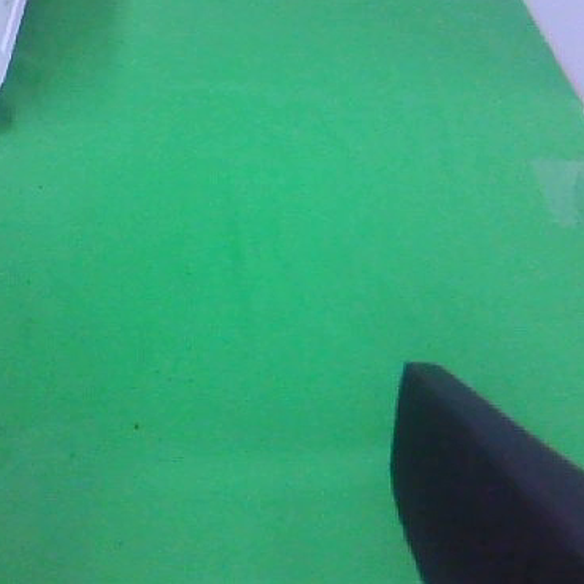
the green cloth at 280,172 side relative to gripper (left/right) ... right
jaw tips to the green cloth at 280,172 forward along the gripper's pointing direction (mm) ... 381
